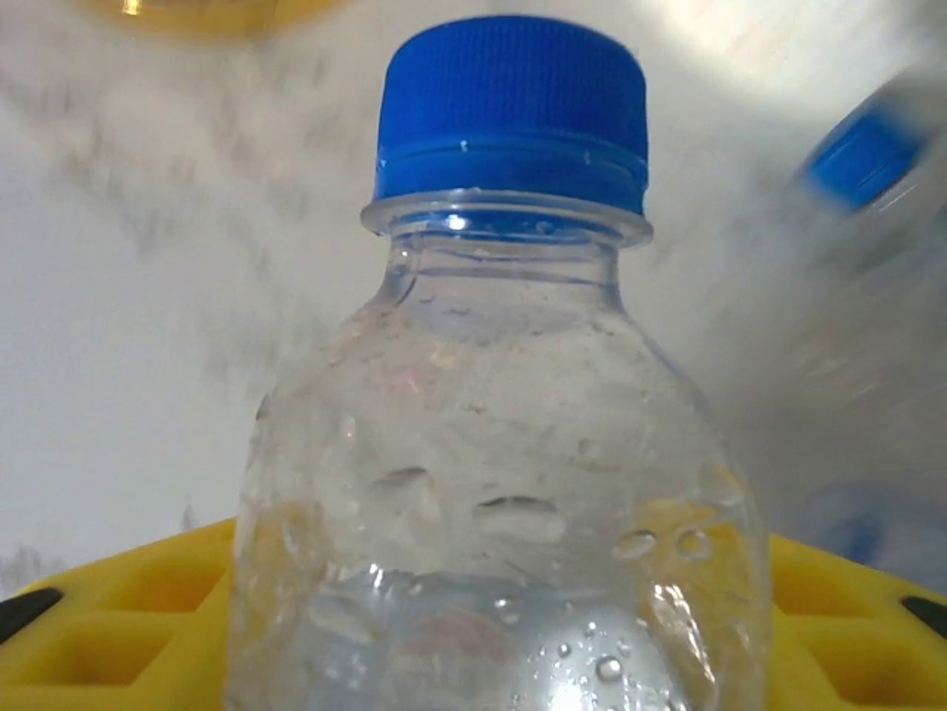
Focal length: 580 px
| the blue-capped bottle at (497, 514) range from camera (m) | 0.055 |
| width across the blue cap at (873, 148) (m) | 0.027 |
